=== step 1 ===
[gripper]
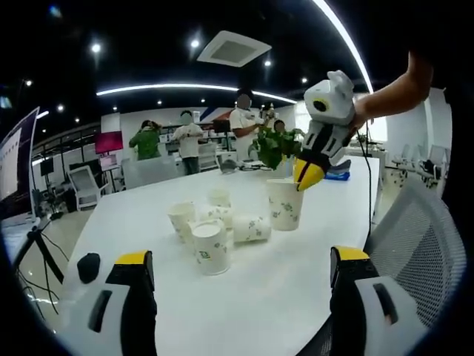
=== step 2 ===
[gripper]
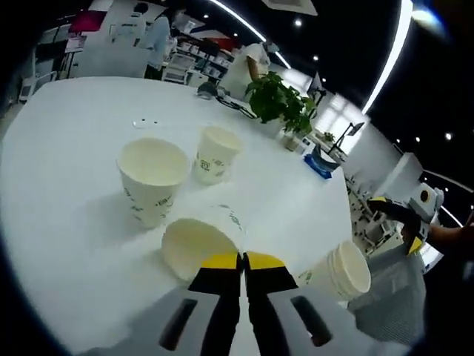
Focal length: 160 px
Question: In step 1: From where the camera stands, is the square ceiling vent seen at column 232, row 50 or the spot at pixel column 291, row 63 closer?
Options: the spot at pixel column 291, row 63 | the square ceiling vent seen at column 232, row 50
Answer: the square ceiling vent seen at column 232, row 50

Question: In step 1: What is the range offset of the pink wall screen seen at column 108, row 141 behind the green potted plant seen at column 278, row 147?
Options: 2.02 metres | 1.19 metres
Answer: 1.19 metres

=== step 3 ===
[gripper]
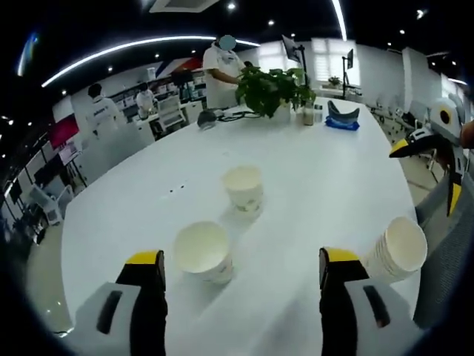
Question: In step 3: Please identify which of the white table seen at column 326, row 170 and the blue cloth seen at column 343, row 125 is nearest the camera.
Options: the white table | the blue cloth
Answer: the white table

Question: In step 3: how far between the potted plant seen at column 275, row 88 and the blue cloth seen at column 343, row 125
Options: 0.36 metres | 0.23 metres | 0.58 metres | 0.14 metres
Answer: 0.36 metres

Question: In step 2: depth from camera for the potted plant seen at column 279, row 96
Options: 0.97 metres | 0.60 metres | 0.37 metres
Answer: 0.60 metres

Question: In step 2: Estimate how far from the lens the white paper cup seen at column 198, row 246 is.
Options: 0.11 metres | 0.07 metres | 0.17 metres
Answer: 0.11 metres

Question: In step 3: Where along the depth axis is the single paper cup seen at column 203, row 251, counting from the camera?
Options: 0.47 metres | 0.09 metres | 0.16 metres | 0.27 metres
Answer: 0.16 metres

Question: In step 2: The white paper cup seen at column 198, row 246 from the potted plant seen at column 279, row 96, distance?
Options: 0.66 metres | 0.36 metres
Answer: 0.66 metres

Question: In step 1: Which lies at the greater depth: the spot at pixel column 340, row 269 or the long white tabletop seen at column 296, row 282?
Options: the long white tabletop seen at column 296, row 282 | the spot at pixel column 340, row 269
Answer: the long white tabletop seen at column 296, row 282

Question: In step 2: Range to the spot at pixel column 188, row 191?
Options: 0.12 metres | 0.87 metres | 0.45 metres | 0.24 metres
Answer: 0.24 metres

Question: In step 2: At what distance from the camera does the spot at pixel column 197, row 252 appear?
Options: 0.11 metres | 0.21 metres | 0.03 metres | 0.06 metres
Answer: 0.11 metres

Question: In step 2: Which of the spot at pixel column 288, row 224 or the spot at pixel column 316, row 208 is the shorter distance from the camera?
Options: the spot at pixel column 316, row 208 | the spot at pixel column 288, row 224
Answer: the spot at pixel column 288, row 224

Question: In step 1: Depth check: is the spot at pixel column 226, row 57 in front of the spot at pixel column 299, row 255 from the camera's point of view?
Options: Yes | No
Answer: No

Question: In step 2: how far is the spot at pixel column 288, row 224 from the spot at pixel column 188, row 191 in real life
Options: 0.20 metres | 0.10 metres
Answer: 0.20 metres

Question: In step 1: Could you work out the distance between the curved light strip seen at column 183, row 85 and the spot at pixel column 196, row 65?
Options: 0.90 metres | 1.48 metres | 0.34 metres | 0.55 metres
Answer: 0.90 metres

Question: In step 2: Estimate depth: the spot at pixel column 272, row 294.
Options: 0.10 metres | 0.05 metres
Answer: 0.05 metres

